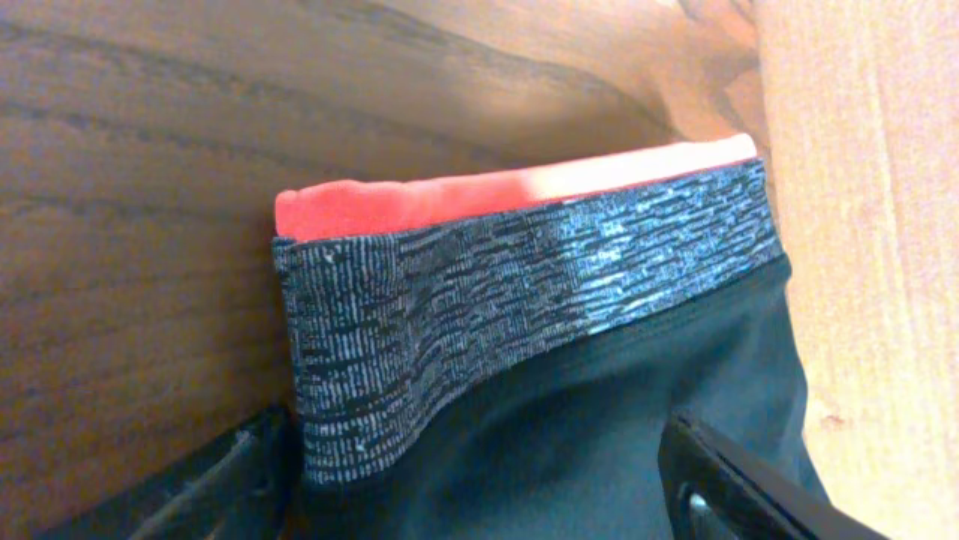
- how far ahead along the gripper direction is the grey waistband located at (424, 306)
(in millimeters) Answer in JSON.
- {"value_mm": 7}
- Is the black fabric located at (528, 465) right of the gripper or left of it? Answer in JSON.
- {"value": "right"}
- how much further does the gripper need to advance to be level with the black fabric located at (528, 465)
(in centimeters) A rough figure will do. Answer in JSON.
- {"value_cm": 1}
